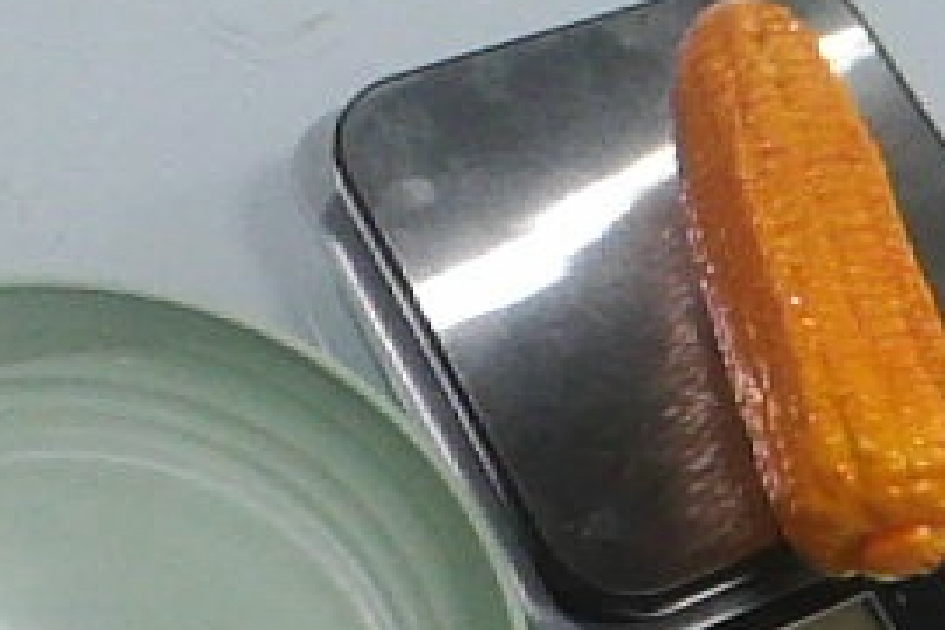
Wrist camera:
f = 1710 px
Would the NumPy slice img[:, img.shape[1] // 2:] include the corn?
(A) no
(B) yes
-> B
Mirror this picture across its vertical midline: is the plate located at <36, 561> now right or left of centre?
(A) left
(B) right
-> B
